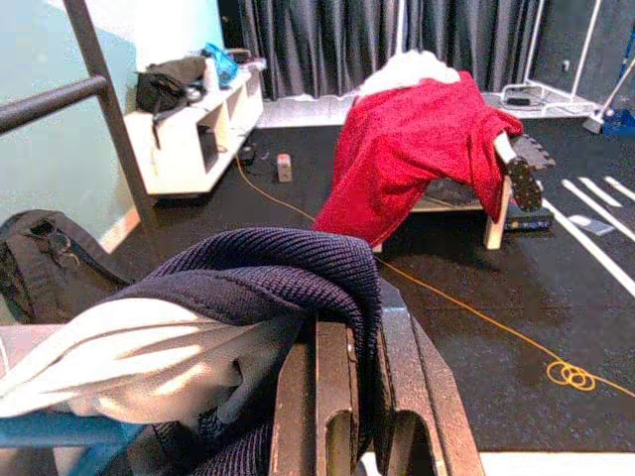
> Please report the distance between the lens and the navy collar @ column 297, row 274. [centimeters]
7.7 centimeters
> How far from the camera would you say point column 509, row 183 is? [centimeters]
119.0 centimeters
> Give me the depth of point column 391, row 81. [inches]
66.1 inches
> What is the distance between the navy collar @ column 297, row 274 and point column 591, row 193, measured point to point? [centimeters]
223.6 centimeters
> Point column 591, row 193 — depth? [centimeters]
188.7 centimeters
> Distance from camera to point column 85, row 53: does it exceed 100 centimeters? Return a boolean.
false
